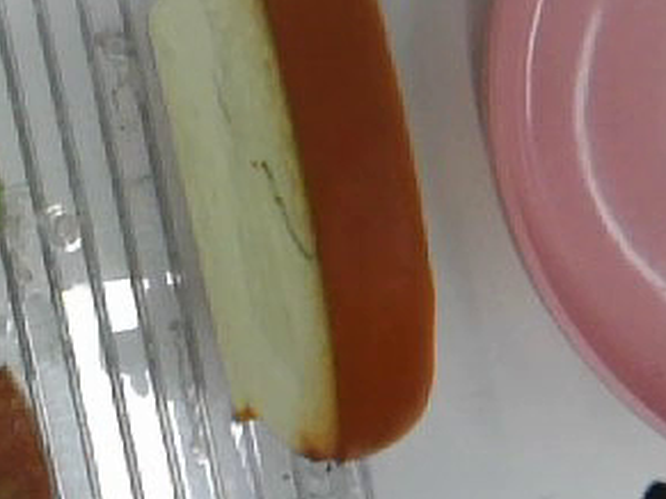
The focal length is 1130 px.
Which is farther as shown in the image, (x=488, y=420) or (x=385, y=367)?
(x=488, y=420)

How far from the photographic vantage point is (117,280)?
30.5 centimetres

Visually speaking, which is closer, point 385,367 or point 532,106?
point 385,367

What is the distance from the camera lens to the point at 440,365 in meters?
0.312

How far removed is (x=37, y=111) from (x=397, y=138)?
0.515 feet

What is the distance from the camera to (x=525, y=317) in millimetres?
314

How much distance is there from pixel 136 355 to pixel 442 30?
0.400 feet

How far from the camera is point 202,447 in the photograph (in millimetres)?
307

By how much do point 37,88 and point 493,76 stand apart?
12.1cm

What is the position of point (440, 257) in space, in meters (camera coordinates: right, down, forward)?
(0.029, 0.002, 0.312)

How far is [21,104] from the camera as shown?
302 millimetres

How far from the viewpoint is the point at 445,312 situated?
31.2cm

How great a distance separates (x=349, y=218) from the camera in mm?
172

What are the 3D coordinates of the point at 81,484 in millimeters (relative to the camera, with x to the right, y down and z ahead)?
(-69, 64, 304)

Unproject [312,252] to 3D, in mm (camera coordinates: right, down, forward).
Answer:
(-3, 1, 175)

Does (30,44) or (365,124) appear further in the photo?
(30,44)

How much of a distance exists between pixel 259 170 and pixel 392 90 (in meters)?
0.032

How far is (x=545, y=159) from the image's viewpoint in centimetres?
30.3

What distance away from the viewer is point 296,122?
0.172 meters

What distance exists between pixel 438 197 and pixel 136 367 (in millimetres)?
95

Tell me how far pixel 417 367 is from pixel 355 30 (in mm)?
54
